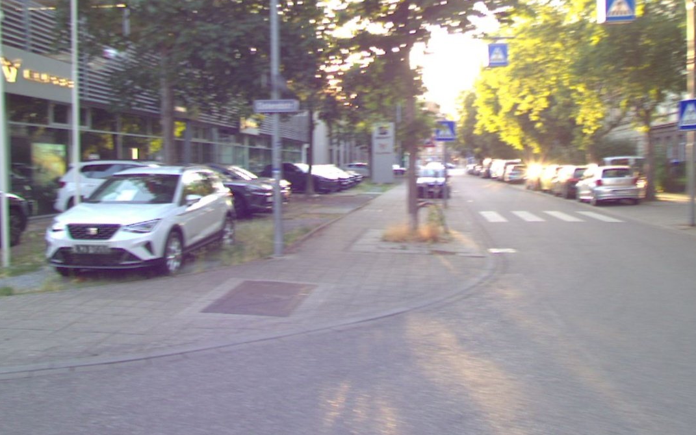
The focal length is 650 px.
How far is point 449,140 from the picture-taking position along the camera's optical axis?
23.6 m

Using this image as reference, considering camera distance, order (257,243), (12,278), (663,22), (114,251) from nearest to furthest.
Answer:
(114,251) → (12,278) → (257,243) → (663,22)

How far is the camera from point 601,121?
35.3m

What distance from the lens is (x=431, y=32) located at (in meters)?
12.8

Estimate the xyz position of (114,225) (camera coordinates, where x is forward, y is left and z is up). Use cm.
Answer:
(849, 306, -10)

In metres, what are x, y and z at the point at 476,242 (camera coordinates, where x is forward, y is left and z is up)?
(13.78, -2.70, -0.50)

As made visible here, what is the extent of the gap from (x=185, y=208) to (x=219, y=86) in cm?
672

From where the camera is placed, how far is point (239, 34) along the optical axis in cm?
1142

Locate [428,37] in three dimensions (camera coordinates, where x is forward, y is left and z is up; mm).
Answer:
(12917, -1628, 3550)

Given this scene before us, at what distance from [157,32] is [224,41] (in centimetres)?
127

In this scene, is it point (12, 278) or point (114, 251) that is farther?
point (12, 278)

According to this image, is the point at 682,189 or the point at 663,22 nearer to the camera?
the point at 663,22

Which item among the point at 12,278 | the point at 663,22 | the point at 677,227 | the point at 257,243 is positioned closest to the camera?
the point at 12,278

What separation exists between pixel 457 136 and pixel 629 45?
6.85m

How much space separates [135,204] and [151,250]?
1050 mm

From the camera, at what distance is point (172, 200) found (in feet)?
31.1

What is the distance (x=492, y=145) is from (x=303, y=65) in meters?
67.7

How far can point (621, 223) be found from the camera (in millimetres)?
17682

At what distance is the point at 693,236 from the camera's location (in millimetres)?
14686

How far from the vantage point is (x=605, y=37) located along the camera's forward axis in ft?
75.6

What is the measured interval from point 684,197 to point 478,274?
70.4ft

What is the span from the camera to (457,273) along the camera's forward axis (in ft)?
32.0

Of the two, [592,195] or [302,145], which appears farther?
[302,145]
